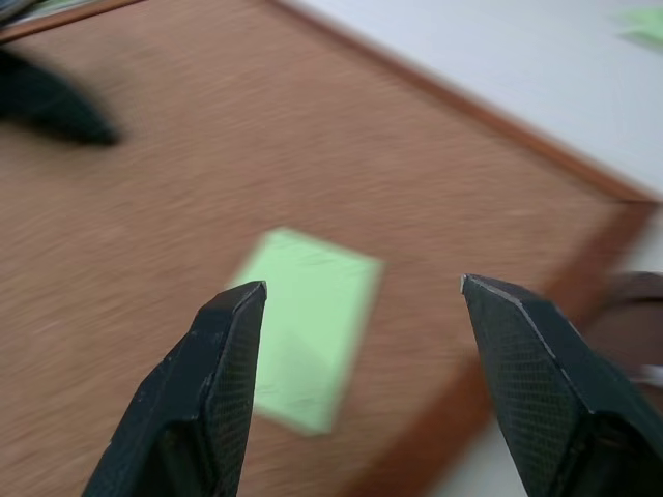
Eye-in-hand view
**Question:** Any idea how far the surface at (392, 137) is from the green note at (312, 322)?
A) 12.1 cm B) 7.9 cm
**Answer:** A)

**Question:** I'm trying to figure out if the green note at (312, 322) or the surface at (185, 23) is closer to the camera. Which?
A) the surface at (185, 23) B) the green note at (312, 322)
**Answer:** B)

**Question:** How far does the surface at (351, 158) lie from the point of view of this shot?
A) 13.0 cm B) 21.4 cm
**Answer:** B)

**Question:** What's the distance from my viewpoint to the surface at (452, 460)?
A) 19.6 cm B) 13.1 cm C) 29.3 cm
**Answer:** B)

**Question:** Where along the depth axis is the surface at (392, 137), counting from the camera?
A) 22.5 cm B) 14.5 cm C) 54.7 cm D) 35.1 cm
**Answer:** A)

**Question:** Please report the distance between the lens and the surface at (394, 84).
A) 5.7 cm B) 25.8 cm C) 12.1 cm D) 2.7 cm
**Answer:** B)

